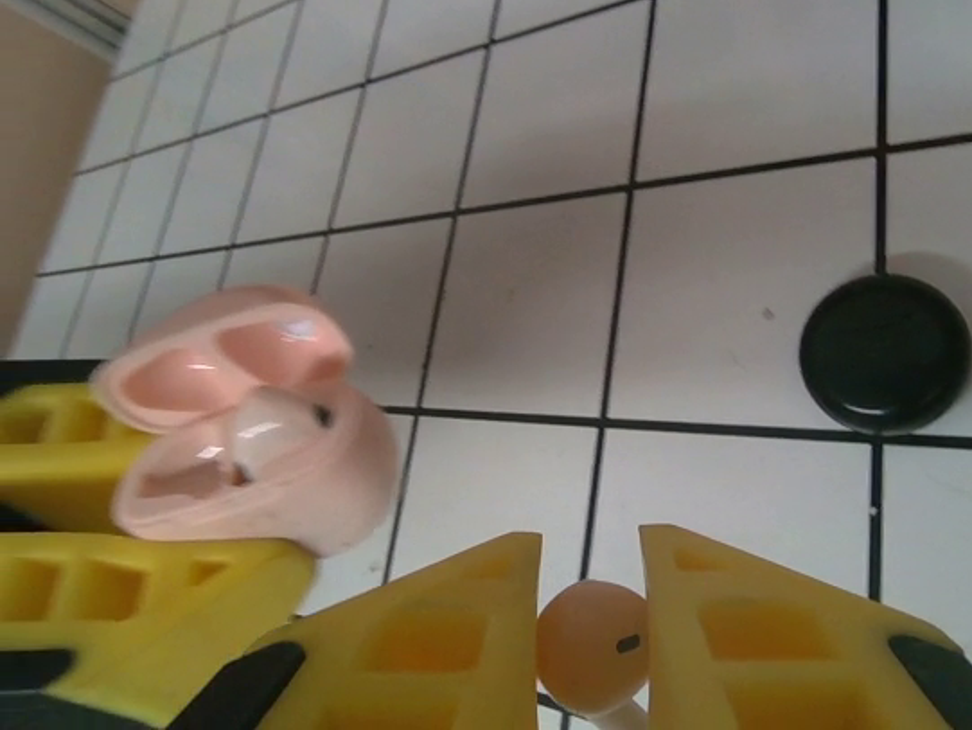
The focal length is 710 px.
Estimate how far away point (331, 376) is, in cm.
13.1
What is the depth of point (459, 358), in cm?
32.5
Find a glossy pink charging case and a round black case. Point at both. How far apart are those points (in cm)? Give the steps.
Glossy pink charging case: pixel (252, 452), depth ~ 11.6 cm
Round black case: pixel (886, 355), depth ~ 20.8 cm
Offset in the image plane ~ 14.5 cm
Depth offset = 20.8 - 11.6 = 9.2 cm
Distance = sqrt(offset in the image plane**2 + depth offset**2) = sqrt(14.5**2 + 9.2**2) = 17.2 cm
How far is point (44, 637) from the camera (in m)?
0.110
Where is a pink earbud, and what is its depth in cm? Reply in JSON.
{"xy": [586, 639], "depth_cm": 9.3}
